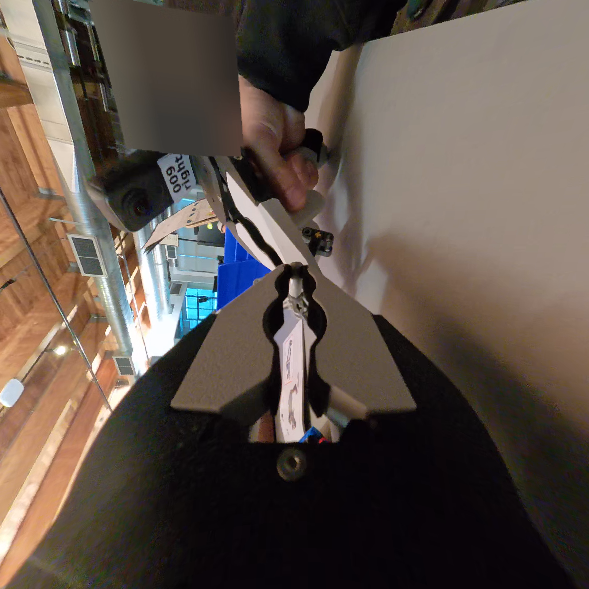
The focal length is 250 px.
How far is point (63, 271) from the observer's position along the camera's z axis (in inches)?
158.13

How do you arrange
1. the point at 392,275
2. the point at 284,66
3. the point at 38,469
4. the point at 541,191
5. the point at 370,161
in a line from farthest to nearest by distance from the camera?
the point at 38,469 > the point at 284,66 > the point at 370,161 > the point at 392,275 > the point at 541,191

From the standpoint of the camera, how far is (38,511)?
3640mm

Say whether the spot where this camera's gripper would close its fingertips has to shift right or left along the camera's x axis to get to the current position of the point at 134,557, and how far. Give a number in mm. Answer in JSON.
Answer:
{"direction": "left", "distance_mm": 25}

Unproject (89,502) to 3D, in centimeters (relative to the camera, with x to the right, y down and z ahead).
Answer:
(-4.0, 4.0, 4.8)

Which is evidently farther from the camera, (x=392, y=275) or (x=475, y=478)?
(x=392, y=275)

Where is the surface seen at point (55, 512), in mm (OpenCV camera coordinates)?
(-3598, 3283, 3727)

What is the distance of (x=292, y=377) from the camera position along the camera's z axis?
309 mm

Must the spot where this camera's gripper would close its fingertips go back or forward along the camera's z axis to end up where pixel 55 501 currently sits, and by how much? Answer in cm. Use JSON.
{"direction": "forward", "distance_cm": 364.4}

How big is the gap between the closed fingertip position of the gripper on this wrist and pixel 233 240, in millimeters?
412

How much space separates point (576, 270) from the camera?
0.064 m

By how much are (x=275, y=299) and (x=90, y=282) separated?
5.414 metres

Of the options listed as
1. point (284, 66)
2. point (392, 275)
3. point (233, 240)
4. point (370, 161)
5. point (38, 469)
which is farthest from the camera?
point (38, 469)

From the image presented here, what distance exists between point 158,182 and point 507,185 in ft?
0.734

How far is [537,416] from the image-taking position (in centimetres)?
7.0

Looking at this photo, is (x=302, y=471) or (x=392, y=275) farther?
(x=392, y=275)

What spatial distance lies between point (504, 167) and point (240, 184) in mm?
138

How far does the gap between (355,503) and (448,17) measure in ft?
5.120

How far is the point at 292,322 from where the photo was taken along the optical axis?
1.109 feet

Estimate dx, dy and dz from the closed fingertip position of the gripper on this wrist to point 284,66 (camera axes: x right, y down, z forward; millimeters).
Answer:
(-8, -165, 41)

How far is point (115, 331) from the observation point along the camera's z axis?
462.0 centimetres

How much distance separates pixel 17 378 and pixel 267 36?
14.332ft

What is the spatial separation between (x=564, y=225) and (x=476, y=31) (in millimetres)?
91

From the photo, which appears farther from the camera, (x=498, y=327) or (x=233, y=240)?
(x=233, y=240)

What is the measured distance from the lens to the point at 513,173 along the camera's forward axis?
0.081 metres

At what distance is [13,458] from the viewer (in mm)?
3203

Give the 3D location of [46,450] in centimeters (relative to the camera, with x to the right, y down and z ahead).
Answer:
(-382.6, 240.9, 381.7)
